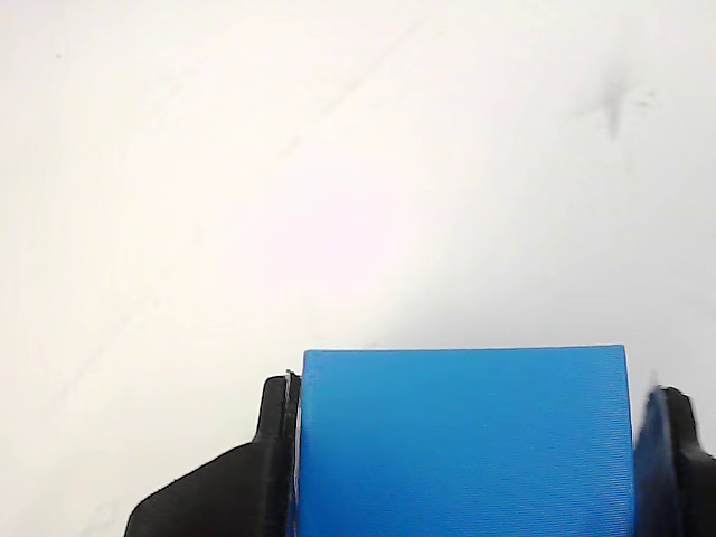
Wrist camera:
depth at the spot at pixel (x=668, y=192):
6.3 in
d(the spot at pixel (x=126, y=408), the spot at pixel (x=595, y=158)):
4.5 in
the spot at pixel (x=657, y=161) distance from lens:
6.5 in
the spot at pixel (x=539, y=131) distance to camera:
6.7 in
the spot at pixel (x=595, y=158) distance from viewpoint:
6.5 in
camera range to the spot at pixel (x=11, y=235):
6.6 in
